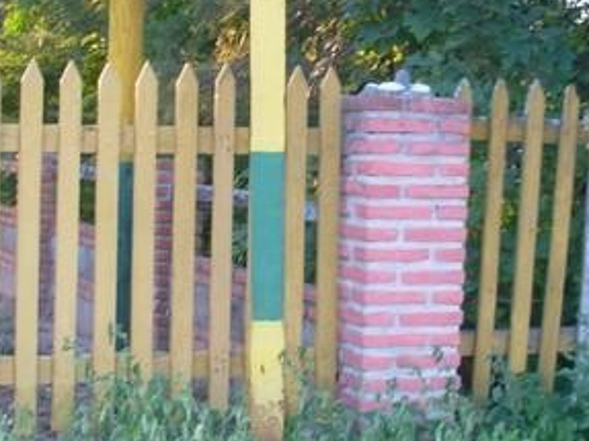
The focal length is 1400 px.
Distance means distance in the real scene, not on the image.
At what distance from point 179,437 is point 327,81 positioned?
1489 millimetres

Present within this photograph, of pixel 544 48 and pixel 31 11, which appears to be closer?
pixel 544 48

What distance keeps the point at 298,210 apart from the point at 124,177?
137 centimetres

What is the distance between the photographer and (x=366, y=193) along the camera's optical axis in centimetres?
526

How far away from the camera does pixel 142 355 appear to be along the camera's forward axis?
5.19 m

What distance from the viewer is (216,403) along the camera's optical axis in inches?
208

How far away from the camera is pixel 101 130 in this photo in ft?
16.6

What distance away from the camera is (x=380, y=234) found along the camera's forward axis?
524 centimetres

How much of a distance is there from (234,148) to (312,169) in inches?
45.2

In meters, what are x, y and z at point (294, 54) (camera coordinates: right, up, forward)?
(0.00, 0.97, 8.10)

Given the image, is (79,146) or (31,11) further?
(31,11)

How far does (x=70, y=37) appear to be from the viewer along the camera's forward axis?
936 centimetres

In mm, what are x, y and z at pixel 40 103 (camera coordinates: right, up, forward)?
(-919, 423, 5038)

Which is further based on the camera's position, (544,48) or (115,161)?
(544,48)

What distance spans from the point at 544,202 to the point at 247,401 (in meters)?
2.06

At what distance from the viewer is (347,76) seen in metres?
7.84

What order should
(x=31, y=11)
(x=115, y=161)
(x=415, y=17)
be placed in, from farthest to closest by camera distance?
(x=31, y=11) → (x=415, y=17) → (x=115, y=161)

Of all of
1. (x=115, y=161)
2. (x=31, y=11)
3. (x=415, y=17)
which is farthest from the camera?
(x=31, y=11)

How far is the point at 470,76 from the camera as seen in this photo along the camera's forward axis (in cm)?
690

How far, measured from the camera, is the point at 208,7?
25.5ft

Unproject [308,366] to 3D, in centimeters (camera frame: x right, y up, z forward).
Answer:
(5, -54, 523)

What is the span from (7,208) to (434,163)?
14.3 feet

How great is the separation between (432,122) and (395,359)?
2.99 feet
